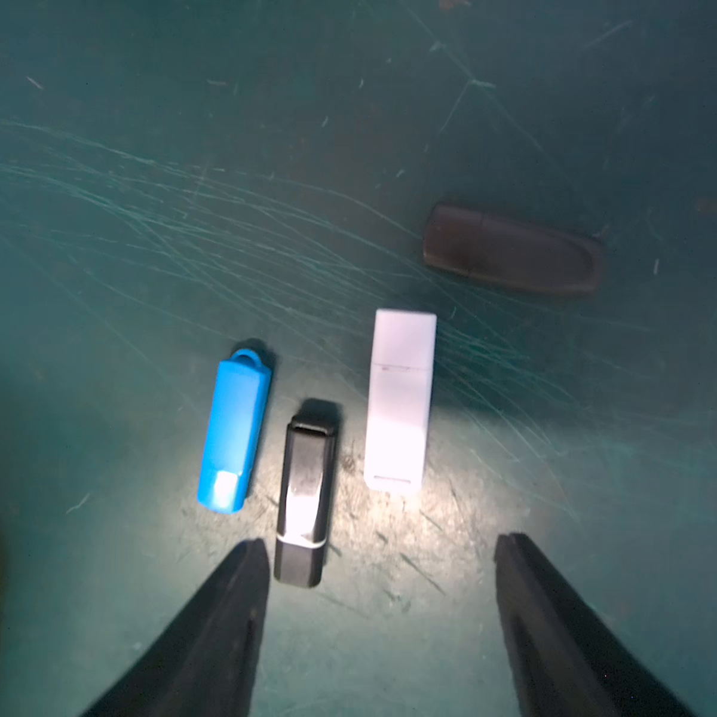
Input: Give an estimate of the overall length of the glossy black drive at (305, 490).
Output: about 2.5in
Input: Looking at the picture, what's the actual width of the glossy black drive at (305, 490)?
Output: about 0.7in
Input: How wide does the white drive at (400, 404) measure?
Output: about 0.8in
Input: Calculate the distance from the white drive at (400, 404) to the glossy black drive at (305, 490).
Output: about 1.7in
